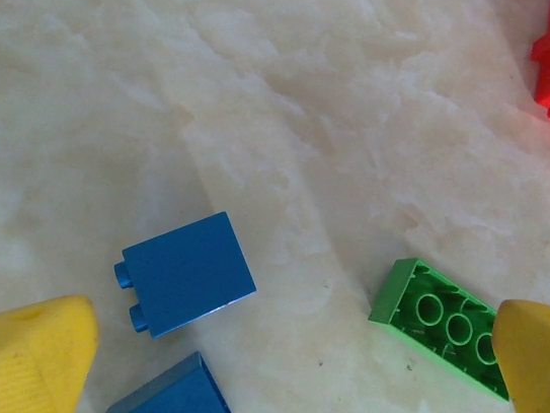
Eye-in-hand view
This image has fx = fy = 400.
how far is the green brick at (441, 317) in front of gripper along the direction its pointing
In centimeters, please. Just the number.
Answer: 5.6
What lateral correction lines the TCP up with the green brick at (441, 317)? In centimeters, please.
Answer: right: 6.2
Determine if the end effector, advanced 2cm along its pointing direction, would still be short of the blue brick at (185, 273). (yes/no)
Answer: yes
how far left-right is the blue brick at (185, 273) relative to the hand
In centimeters, please.
Answer: left: 3.8
